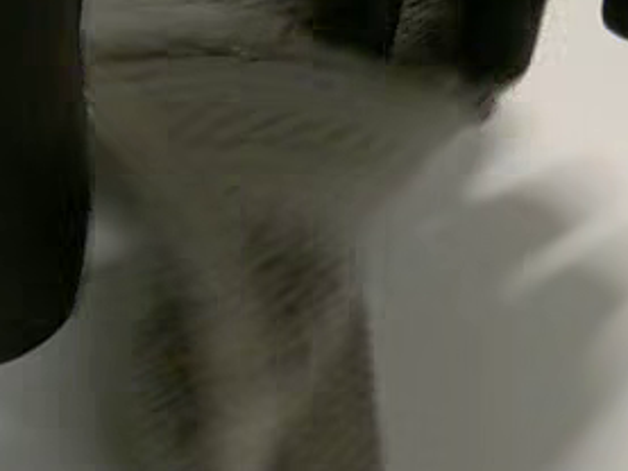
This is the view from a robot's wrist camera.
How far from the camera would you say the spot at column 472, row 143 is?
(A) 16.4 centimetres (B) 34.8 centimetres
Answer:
B
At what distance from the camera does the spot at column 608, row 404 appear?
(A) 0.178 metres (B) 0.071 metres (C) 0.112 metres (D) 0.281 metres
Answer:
D
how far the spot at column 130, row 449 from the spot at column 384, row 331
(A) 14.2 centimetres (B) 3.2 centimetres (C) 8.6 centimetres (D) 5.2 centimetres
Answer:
C
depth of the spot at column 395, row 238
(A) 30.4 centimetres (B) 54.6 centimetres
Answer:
A
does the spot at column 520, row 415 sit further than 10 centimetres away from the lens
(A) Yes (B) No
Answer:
A
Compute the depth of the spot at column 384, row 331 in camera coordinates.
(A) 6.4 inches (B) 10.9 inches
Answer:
B
